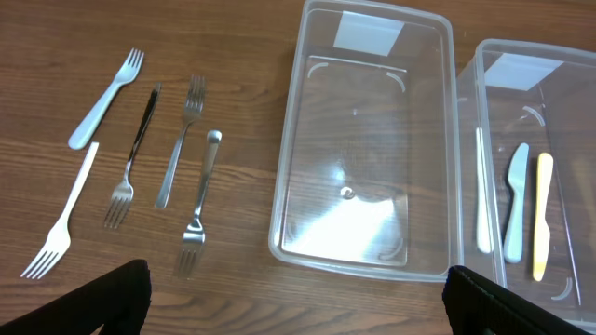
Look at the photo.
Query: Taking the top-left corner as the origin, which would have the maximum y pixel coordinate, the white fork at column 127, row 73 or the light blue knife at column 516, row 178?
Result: the light blue knife
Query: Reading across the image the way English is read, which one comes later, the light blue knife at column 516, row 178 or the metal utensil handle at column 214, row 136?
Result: the light blue knife
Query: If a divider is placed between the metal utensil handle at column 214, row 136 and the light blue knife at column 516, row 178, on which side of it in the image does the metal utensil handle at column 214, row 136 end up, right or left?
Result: left
